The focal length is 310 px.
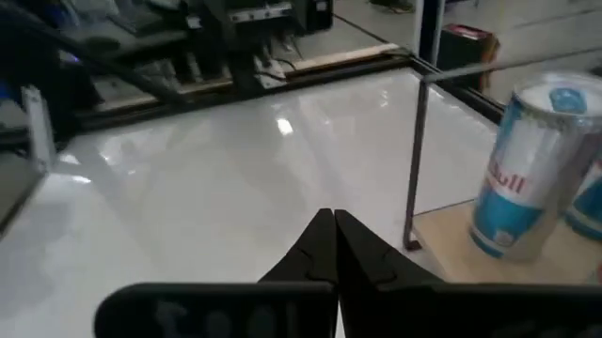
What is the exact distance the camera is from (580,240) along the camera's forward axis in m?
0.249

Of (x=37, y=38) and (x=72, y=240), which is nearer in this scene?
(x=72, y=240)

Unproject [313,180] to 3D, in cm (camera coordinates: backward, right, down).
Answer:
(-42.8, 1.2, 1.5)

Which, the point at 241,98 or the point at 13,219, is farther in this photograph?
the point at 241,98

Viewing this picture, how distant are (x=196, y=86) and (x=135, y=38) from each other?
1.761 ft

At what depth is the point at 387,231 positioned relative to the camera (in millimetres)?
340

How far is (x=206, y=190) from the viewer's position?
1.438ft

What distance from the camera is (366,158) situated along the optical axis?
458 mm

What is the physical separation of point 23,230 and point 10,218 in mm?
50

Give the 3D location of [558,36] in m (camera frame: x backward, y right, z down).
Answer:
(-2.823, 2.372, -1.260)

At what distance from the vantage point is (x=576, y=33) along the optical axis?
9.284ft

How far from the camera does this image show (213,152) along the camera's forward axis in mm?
520

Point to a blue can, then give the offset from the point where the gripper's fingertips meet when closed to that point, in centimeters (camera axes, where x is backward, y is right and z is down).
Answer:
(527, 174), offset (-7.8, 12.8, -1.6)

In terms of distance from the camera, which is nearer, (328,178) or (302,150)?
(328,178)

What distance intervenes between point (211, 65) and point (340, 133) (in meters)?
0.791

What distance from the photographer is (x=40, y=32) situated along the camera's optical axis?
51.6 centimetres

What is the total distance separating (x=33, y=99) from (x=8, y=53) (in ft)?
0.257

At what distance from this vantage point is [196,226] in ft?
1.249
